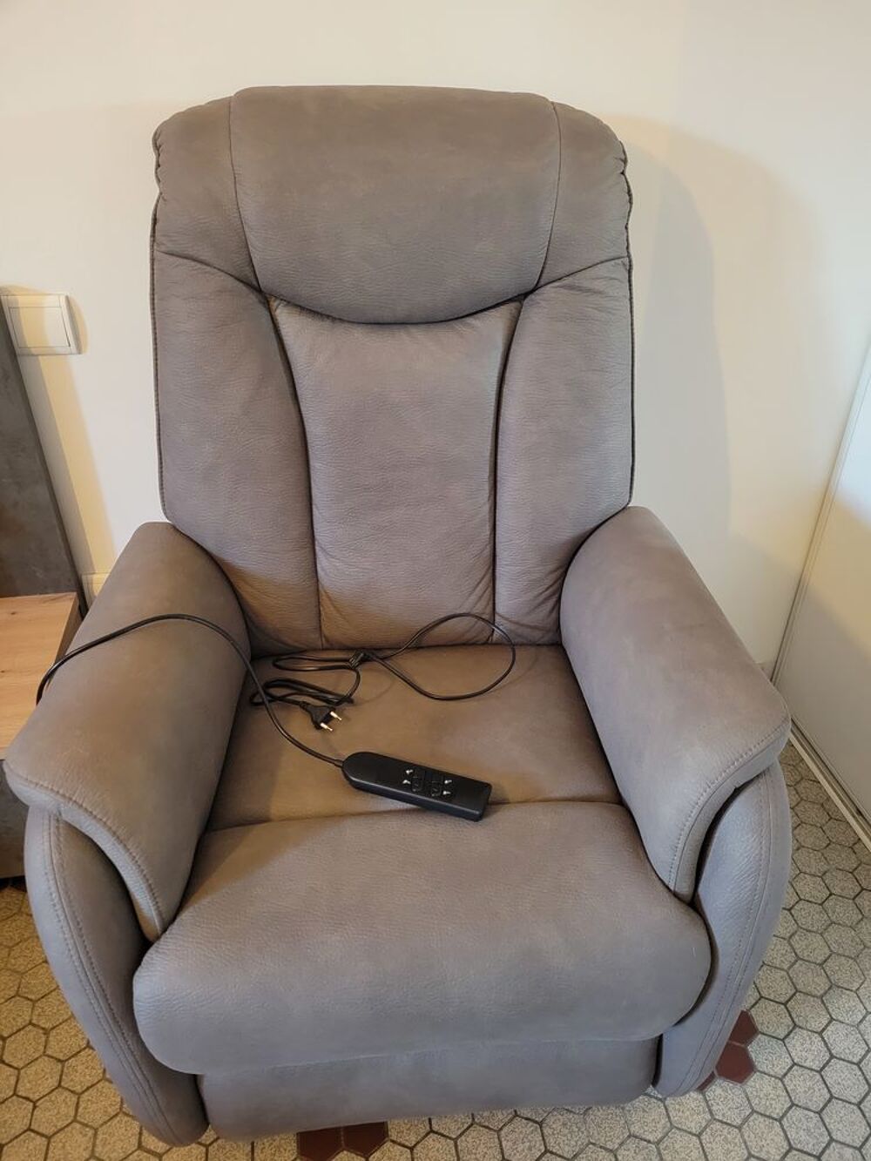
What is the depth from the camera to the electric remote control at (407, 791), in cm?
93.3
